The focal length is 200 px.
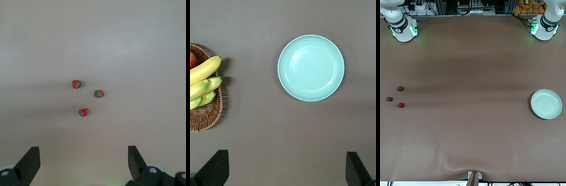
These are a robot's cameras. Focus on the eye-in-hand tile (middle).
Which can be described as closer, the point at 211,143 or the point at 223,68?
the point at 223,68

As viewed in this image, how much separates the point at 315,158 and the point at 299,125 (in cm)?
12.8

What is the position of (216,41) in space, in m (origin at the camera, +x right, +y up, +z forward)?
(-0.202, 0.159, 0.629)

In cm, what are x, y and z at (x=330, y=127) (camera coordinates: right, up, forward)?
(15.4, -11.2, 63.8)

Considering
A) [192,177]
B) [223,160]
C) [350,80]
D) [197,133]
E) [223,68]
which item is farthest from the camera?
[197,133]

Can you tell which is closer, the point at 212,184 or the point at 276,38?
the point at 212,184

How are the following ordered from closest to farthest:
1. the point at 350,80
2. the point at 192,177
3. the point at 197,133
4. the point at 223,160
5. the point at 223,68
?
the point at 192,177
the point at 223,160
the point at 350,80
the point at 223,68
the point at 197,133

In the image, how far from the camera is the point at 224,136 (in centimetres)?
68.7

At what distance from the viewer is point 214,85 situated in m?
0.595

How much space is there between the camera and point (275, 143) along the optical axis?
67.1cm

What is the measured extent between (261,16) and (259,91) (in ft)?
0.749

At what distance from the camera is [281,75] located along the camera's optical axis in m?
0.607

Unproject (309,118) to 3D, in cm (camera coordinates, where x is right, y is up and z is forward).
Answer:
(8.7, -8.1, 64.0)

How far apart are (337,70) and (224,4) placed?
39.5 cm

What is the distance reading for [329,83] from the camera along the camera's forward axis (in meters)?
0.603

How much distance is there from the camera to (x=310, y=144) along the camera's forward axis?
65.6cm

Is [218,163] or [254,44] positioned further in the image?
[254,44]

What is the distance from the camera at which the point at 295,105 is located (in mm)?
638

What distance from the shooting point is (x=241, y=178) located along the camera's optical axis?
2.328 ft

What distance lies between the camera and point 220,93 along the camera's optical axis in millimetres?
625

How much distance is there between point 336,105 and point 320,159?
0.192 metres

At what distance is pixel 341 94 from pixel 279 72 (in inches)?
8.11

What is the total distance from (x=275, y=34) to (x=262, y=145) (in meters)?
0.361
